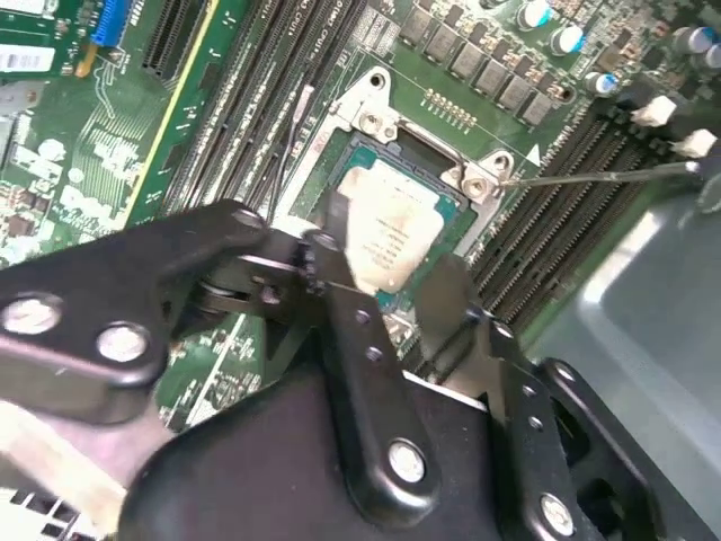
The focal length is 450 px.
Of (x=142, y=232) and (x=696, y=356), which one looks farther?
(x=696, y=356)

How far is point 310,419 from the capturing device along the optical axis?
69mm

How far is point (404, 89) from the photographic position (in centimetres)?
16.1

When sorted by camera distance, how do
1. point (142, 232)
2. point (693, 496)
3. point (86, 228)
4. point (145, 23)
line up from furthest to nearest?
point (86, 228)
point (145, 23)
point (693, 496)
point (142, 232)

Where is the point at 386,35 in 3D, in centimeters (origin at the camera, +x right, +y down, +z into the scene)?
(1.0, -8.0, 15.4)

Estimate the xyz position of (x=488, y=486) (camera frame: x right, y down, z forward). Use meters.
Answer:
(0.022, 0.037, 0.075)

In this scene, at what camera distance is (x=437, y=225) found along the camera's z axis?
17.4cm

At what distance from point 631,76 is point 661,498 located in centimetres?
14.1

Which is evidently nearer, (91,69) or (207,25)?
(207,25)

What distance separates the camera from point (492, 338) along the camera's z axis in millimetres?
119

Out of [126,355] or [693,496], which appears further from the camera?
[693,496]

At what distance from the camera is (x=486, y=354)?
11.3 cm

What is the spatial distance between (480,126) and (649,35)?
0.07m

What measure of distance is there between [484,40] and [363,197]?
0.227 ft

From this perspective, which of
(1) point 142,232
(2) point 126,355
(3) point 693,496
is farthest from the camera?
(3) point 693,496

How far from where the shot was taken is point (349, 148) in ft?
0.55

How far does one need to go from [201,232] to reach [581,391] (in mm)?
99

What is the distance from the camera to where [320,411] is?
0.07m

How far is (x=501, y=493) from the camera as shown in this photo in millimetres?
72

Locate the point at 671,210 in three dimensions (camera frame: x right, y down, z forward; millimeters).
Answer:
(124, -23, 175)

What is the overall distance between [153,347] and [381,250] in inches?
4.79

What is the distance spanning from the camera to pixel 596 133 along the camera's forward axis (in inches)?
6.54

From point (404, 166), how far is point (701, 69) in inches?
4.42
